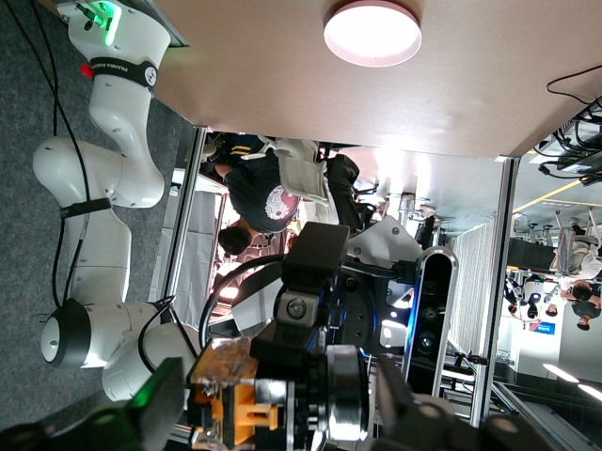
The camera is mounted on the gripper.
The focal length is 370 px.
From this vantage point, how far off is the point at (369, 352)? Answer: 29.8 cm
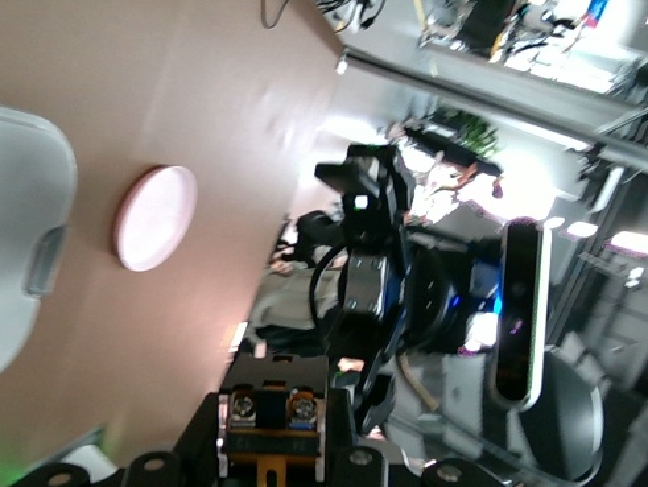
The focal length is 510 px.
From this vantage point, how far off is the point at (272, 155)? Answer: 125.1 cm
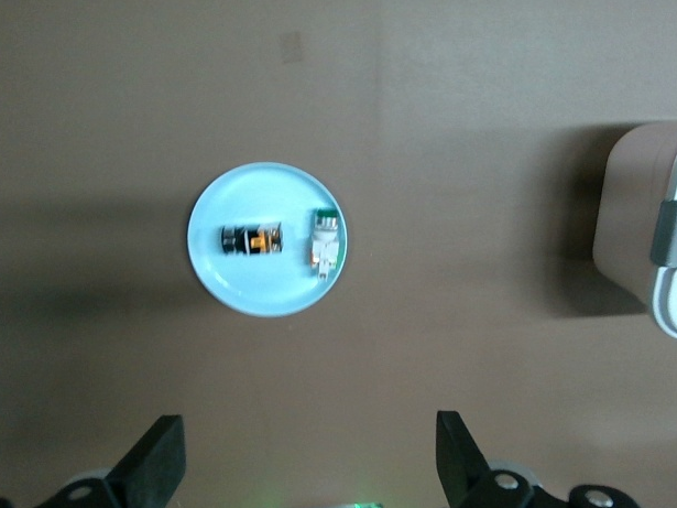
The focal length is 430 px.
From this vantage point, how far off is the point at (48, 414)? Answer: 55.7 cm
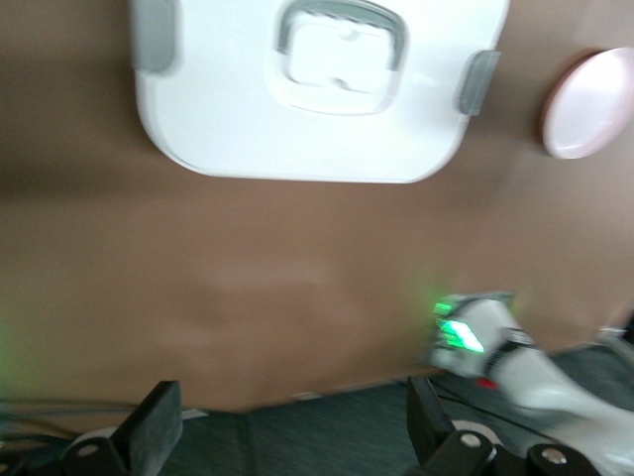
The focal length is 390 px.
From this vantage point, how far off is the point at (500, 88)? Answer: 60.1 cm
